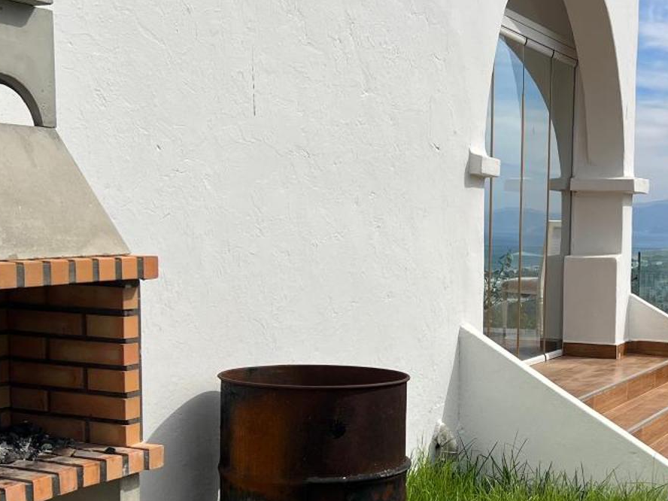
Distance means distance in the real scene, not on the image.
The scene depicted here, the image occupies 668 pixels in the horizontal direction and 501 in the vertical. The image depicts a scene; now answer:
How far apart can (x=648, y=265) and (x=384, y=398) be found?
7.77 meters

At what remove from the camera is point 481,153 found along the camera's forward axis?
7253 millimetres

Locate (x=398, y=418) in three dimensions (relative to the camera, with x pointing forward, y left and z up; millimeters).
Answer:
(4483, -248, -653)

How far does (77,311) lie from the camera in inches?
146

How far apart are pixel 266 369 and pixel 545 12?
244 inches

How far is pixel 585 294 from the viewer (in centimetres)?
1022

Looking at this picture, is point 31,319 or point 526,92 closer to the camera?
point 31,319

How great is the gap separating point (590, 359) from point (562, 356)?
0.99ft

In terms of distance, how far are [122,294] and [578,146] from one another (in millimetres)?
7718

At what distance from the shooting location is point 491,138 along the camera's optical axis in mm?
9124

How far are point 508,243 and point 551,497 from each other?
4.18 metres

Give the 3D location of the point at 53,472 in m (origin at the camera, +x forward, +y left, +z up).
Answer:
(3.24, 0.75, -0.61)

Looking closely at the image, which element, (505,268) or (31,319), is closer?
(31,319)

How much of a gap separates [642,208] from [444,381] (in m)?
5.65

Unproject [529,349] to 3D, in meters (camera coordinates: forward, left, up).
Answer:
(9.87, -1.68, -0.85)

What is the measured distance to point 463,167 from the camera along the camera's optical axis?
23.3 ft

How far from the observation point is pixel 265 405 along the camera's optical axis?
14.3 feet

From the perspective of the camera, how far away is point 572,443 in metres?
6.36

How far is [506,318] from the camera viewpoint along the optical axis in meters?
9.51

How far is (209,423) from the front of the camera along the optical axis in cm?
483
